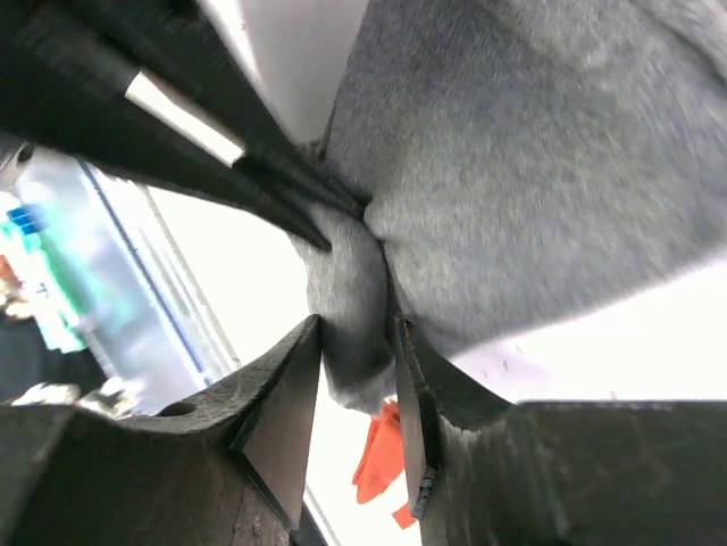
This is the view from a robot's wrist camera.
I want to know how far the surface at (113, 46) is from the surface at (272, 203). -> Approximately 4.9 centimeters.
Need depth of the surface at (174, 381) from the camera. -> I'd say 43.9 centimeters.
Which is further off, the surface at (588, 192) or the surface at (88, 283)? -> The surface at (88, 283), it's more distant.
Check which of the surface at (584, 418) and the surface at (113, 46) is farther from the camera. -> It's the surface at (113, 46).
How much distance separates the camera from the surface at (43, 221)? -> The depth is 53.7 centimeters.
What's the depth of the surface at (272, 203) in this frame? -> The depth is 11.8 centimeters.
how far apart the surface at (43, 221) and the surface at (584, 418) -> Around 65.7 centimeters, point to point.
